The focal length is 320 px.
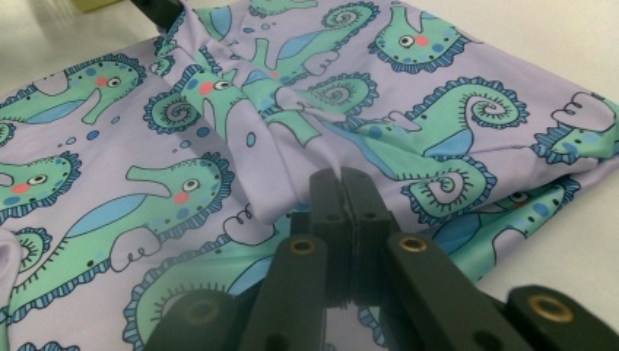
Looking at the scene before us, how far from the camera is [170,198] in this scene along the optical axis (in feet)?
0.56

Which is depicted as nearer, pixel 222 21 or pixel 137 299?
pixel 137 299

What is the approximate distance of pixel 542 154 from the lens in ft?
0.46

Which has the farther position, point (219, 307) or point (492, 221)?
point (492, 221)

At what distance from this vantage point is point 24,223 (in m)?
0.16

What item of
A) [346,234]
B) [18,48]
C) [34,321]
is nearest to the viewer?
[346,234]

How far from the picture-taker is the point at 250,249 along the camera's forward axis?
14.8 centimetres

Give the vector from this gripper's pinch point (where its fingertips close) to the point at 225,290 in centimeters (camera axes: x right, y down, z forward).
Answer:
(-4.0, 3.6, 0.6)

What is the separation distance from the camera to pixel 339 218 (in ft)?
0.26

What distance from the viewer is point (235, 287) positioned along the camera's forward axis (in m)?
0.12

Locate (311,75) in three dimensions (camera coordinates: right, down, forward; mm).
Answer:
(2, -66, 212)

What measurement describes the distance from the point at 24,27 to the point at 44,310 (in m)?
0.31

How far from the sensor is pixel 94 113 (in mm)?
219

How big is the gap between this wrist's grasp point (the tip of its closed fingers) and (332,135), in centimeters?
4.0

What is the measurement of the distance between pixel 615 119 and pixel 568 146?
0.04 meters

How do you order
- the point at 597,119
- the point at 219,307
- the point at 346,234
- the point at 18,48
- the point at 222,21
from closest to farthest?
the point at 219,307, the point at 346,234, the point at 597,119, the point at 222,21, the point at 18,48

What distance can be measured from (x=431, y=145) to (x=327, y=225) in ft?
0.35

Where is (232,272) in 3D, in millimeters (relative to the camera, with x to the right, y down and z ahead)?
(-33, 43, 138)

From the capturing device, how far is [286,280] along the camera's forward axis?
0.06 m

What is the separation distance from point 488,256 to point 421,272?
7.2 cm

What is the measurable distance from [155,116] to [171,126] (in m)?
0.02

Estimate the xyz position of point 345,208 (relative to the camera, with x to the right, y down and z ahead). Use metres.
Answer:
(0.010, 0.009, 0.087)

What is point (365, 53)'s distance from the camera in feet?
0.69

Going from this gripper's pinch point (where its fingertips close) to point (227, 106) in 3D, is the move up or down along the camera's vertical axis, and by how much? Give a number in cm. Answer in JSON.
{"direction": "up", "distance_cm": 4.0}

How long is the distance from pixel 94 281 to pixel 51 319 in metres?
0.02

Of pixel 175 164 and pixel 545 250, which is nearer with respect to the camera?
pixel 545 250

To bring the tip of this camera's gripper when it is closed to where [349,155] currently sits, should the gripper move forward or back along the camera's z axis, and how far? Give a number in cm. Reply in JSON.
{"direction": "forward", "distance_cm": 2.1}
